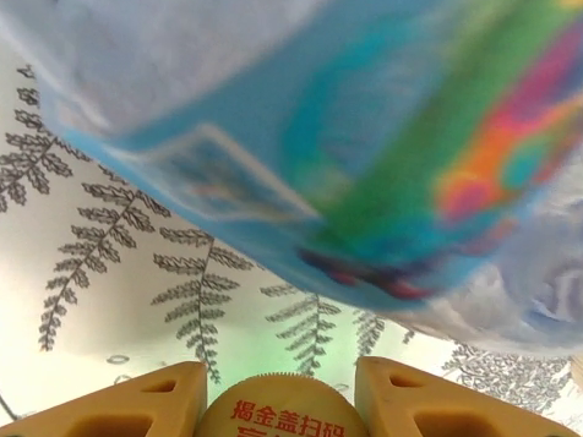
The depth at the spot at [28, 39] is 63mm.
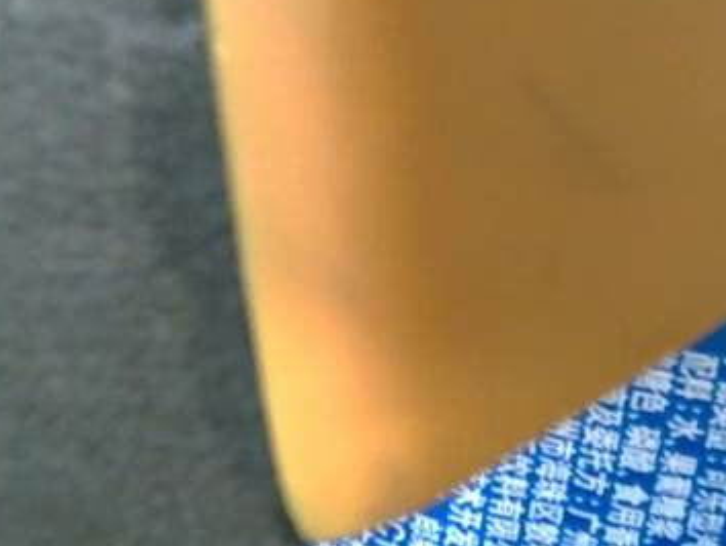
The depth at the spot at [597, 536] is 57mm.
